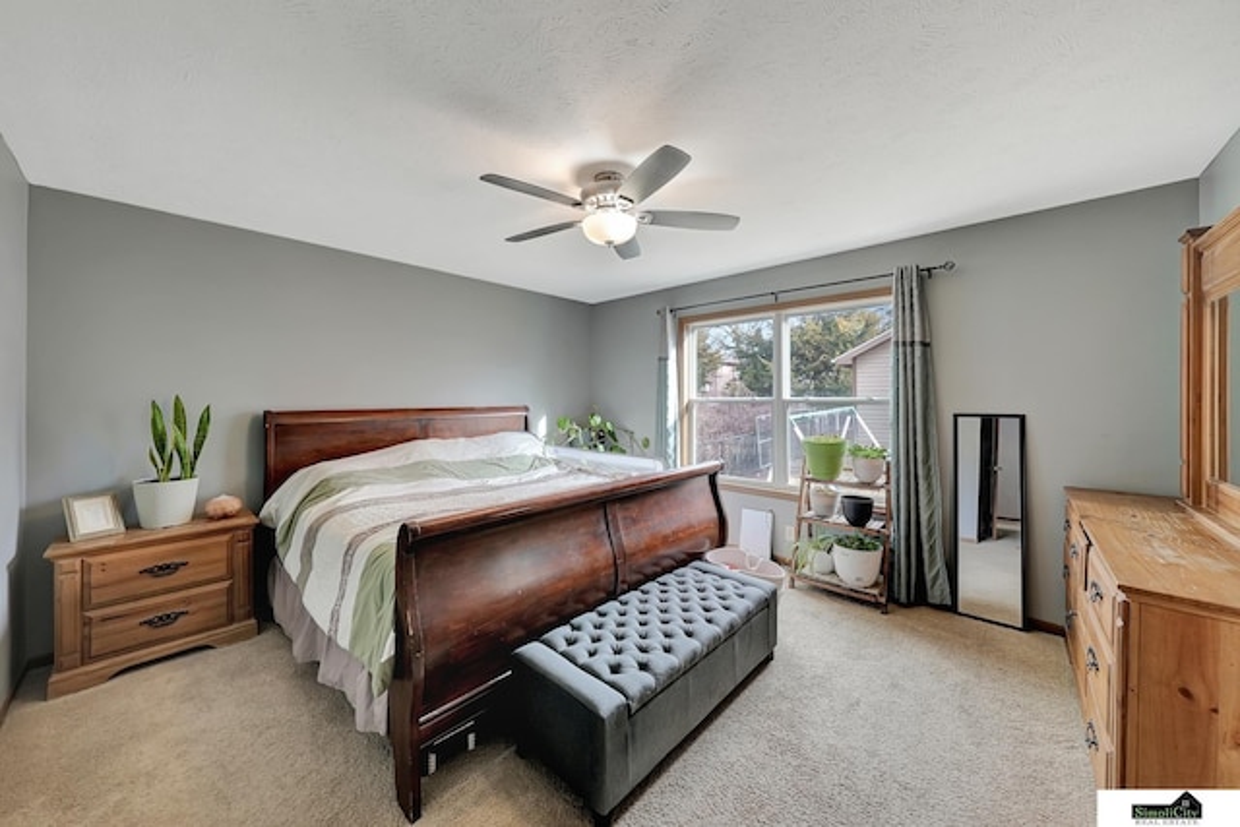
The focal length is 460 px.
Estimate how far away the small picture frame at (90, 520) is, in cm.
239.5
